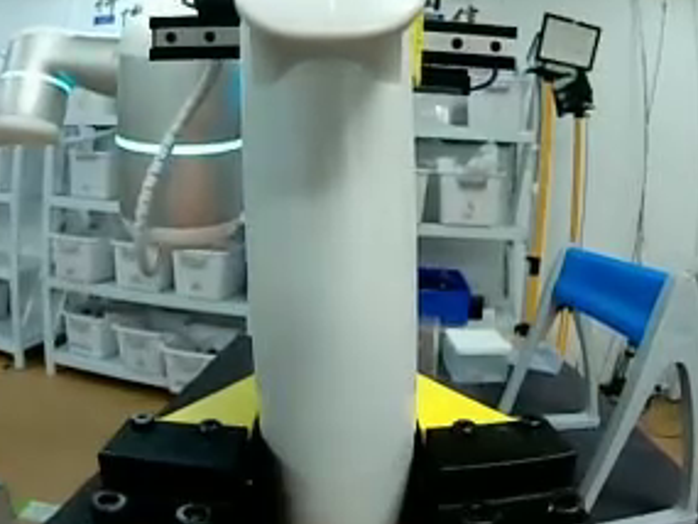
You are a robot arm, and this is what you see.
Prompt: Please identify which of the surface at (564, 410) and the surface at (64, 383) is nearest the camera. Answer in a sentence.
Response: For the surface at (564, 410) versus the surface at (64, 383), closer to the camera is the surface at (564, 410).

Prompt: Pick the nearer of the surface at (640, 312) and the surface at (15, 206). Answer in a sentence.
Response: Between the surface at (640, 312) and the surface at (15, 206), the lens is nearest to the surface at (640, 312).

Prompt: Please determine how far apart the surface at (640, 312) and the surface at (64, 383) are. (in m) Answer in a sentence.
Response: The 3D distance between the surface at (640, 312) and the surface at (64, 383) comes to 2.67 meters.

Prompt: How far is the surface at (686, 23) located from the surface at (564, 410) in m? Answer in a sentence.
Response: Going straight from the surface at (686, 23) to the surface at (564, 410) covers 2.95 meters.

